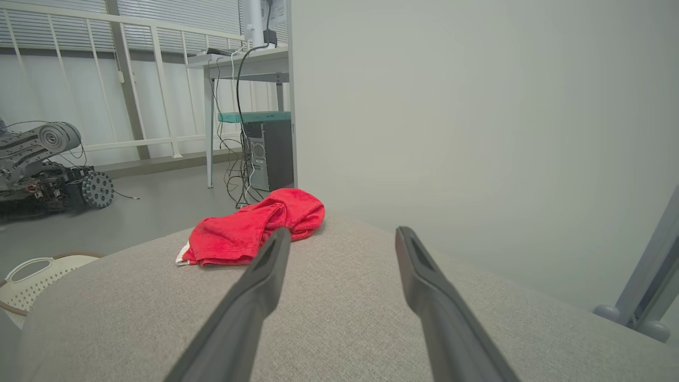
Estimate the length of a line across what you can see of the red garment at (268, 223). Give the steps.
Actual span ≈ 23.8 cm
Edges: (183, 259), (320, 202)
Span in pixels = √((320 - 183)² + (259 - 202)²) = 148 px
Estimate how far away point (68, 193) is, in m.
1.344
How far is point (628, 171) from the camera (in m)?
0.425
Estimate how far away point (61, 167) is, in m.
1.388
